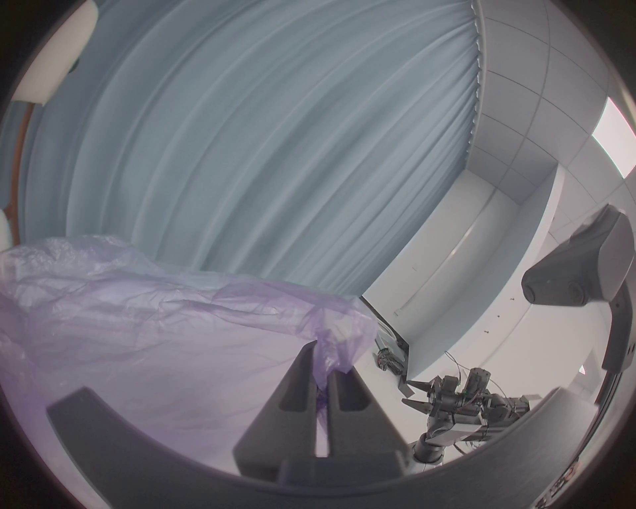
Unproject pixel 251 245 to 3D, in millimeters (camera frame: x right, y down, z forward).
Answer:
(-282, -42, 693)

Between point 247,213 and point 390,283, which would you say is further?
point 390,283

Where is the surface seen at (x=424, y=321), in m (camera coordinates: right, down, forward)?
(1.478, 0.929, 2.065)

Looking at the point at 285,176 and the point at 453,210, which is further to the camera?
the point at 453,210

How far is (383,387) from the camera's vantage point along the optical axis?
110.0cm

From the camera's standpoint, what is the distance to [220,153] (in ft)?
1.314

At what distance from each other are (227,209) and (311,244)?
1.667 ft

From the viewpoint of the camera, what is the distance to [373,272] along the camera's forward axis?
2.130 m

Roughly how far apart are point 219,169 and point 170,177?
0.140 m

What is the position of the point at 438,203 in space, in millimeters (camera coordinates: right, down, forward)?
(1675, -720, 2033)

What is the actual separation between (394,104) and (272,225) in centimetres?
81.9

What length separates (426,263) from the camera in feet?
7.006

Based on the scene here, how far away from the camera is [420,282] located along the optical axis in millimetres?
2156

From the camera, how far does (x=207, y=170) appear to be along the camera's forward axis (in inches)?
16.09

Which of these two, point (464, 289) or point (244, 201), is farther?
point (464, 289)

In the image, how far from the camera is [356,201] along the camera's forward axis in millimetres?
941

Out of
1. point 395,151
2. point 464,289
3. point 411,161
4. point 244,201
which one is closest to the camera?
point 244,201

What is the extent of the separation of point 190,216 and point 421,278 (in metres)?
2.548

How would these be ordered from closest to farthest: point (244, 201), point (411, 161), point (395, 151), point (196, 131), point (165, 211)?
point (196, 131) < point (165, 211) < point (244, 201) < point (395, 151) < point (411, 161)

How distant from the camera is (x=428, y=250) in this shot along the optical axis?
2133 millimetres

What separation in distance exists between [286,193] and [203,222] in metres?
0.286

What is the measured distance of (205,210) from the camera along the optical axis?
446mm

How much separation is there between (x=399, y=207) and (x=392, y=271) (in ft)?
4.130
